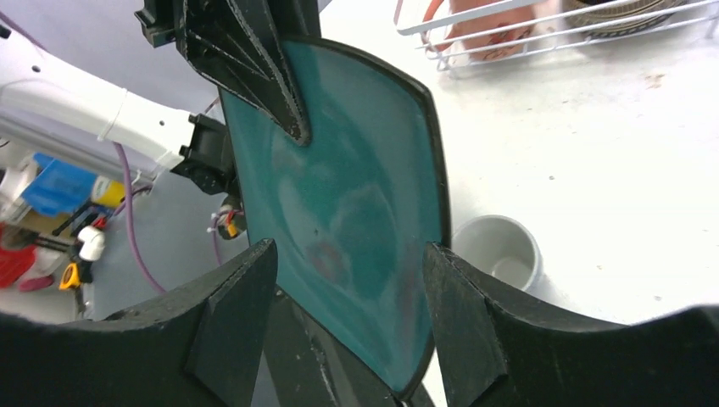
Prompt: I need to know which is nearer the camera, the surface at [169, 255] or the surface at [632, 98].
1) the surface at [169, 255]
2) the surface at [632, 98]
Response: 2

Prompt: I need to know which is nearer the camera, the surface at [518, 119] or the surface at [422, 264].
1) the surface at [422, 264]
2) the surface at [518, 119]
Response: 1

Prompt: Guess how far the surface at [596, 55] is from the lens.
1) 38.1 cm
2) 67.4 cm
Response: 1

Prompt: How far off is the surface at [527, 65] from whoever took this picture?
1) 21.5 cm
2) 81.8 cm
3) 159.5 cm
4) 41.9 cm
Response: 4

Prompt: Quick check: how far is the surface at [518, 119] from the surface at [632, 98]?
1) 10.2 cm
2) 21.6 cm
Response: 1

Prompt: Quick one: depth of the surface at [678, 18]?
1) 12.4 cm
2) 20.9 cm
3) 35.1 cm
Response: 3

